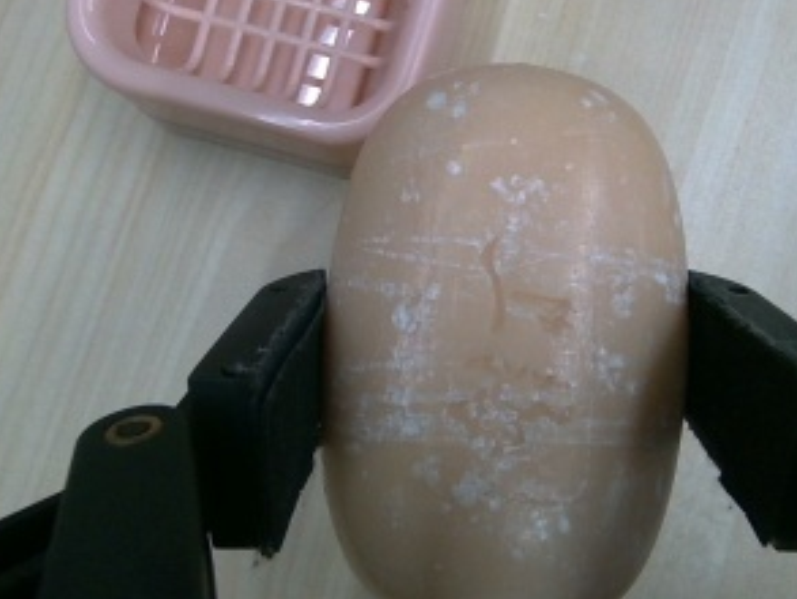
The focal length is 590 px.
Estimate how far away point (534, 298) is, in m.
0.077
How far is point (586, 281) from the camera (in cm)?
7.8
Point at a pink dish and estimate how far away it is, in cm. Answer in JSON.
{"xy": [267, 42], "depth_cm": 15.0}
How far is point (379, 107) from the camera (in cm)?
13.4
